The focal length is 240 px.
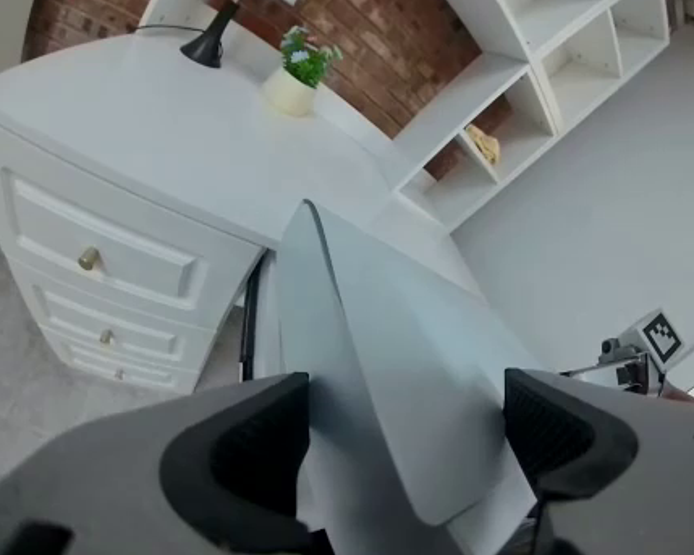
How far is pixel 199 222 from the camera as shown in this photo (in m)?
0.244

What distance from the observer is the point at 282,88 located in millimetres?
454

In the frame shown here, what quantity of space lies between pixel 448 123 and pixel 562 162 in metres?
0.701

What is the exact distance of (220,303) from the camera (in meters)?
0.347

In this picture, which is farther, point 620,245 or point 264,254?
point 620,245

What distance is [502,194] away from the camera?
96.0cm

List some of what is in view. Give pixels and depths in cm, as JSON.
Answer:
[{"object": "small potted plant", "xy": [300, 72], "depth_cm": 42.9}]

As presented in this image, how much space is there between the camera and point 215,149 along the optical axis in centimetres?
29.5

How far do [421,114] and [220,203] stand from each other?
68.7 cm

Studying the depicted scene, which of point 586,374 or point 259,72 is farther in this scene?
point 259,72

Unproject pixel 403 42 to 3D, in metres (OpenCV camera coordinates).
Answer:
(0.129, -0.718, 0.545)

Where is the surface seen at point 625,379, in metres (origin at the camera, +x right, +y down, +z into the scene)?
(0.305, 0.131, 0.156)

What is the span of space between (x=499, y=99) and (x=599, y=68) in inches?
15.48

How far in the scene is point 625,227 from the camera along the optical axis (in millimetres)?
491

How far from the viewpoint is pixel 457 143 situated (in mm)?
815

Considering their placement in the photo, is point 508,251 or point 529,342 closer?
point 529,342

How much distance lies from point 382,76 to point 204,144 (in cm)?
65.1

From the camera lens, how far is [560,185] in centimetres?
72.5
